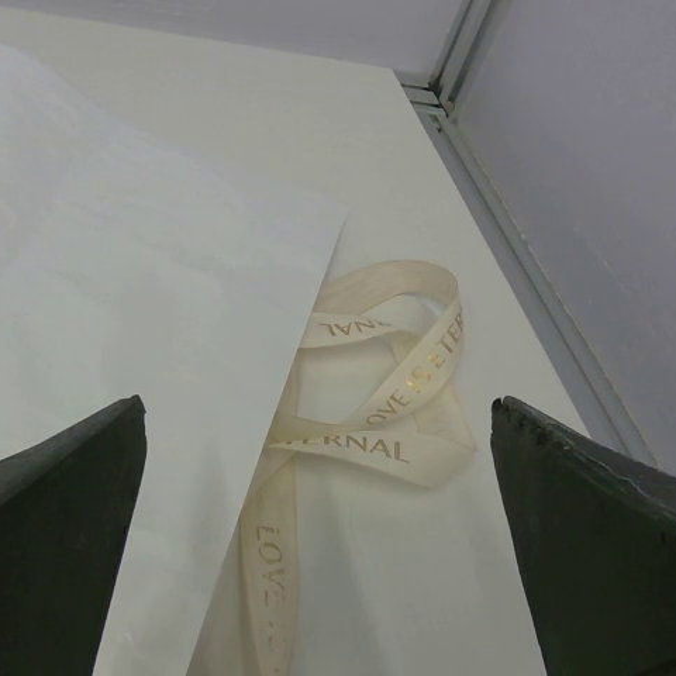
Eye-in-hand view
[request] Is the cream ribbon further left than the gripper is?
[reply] No.
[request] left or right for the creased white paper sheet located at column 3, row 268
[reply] The answer is left.
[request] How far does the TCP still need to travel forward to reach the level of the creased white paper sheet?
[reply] Roughly 11.7 centimetres.
